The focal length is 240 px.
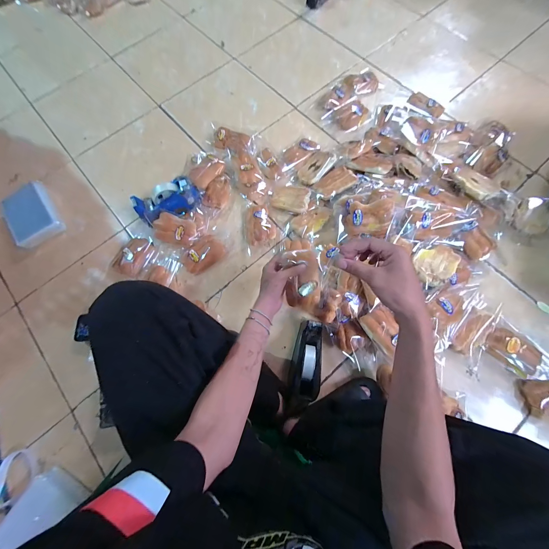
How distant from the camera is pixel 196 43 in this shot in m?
1.089

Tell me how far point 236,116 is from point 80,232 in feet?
2.459

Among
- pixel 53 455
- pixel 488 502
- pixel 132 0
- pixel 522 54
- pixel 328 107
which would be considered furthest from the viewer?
pixel 132 0

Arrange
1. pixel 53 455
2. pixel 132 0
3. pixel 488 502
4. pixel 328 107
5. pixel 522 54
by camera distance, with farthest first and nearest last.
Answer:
1. pixel 132 0
2. pixel 522 54
3. pixel 328 107
4. pixel 53 455
5. pixel 488 502

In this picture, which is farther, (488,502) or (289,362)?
(289,362)

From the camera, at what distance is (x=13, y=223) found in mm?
807

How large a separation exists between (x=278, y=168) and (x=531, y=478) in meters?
0.900

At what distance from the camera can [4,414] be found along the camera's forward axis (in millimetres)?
675

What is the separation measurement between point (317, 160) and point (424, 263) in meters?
0.488

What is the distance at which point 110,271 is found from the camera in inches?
30.86

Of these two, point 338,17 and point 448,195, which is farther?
point 338,17

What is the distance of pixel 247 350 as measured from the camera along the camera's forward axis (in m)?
0.423

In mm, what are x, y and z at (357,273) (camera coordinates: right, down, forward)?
(127, -2, 367)

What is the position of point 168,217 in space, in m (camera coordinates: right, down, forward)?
(-0.340, -0.183, 0.772)

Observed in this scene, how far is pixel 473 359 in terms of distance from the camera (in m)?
0.664

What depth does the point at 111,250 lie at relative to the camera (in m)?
0.834

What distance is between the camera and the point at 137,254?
77.5 cm

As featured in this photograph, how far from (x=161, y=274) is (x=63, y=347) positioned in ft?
1.266

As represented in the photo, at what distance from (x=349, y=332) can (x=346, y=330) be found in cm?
1.1

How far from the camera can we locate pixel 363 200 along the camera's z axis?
0.716 metres

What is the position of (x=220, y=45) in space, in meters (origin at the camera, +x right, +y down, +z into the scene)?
(-0.242, -1.028, 1.081)

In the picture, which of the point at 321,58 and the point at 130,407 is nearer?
the point at 130,407

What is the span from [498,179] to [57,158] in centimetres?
161.9
